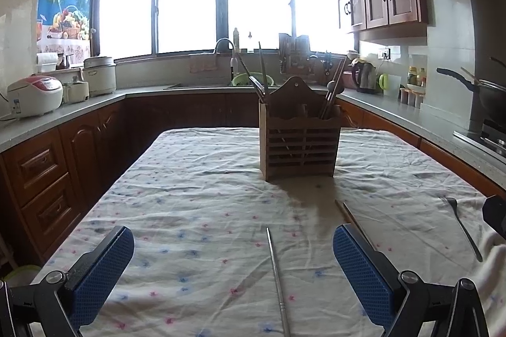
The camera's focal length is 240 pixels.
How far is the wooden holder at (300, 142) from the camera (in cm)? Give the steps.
Actual size ≈ 19.3 cm
Opposite edges: (298, 76), (302, 176)
Apparent size = √((302 − 298)² + (176 − 76)²) = 100 px
Depth = focal length × actual size ÷ apparent size = 240 × 19.3 ÷ 100 = 46.3 cm
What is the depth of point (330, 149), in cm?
43.5
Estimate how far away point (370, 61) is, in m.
1.822
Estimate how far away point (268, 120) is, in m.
0.404
